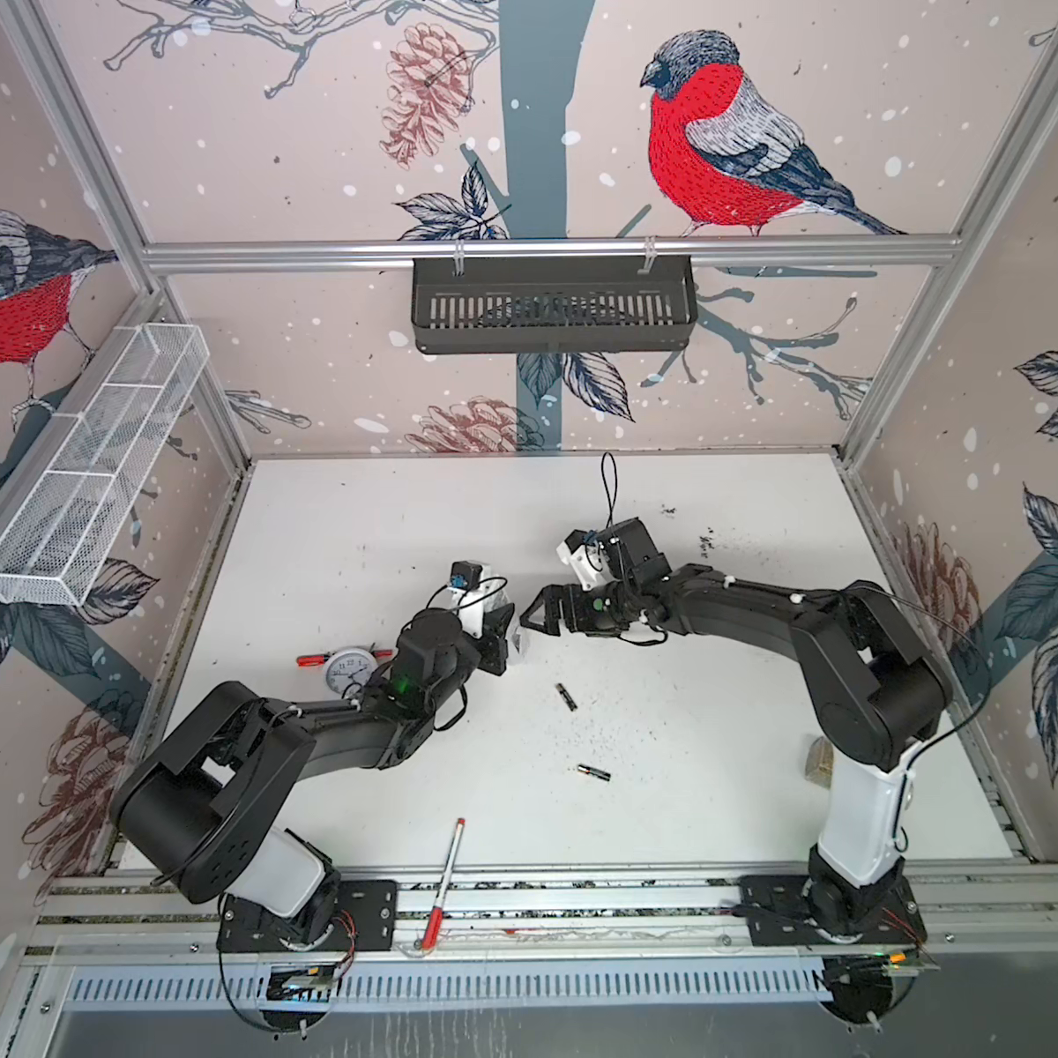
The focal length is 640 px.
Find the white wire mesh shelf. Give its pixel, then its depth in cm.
(118, 437), 84.4 cm
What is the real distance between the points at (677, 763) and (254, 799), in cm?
60.1
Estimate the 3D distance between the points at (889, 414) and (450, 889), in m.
1.07
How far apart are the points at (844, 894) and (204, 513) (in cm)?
113.6
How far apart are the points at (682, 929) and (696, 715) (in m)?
0.26
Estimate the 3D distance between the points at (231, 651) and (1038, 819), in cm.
114.3
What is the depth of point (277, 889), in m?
0.60
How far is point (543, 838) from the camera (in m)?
0.81
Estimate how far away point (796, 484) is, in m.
1.20
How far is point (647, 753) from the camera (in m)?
0.88
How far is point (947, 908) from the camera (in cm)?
75.7
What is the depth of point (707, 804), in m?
0.83
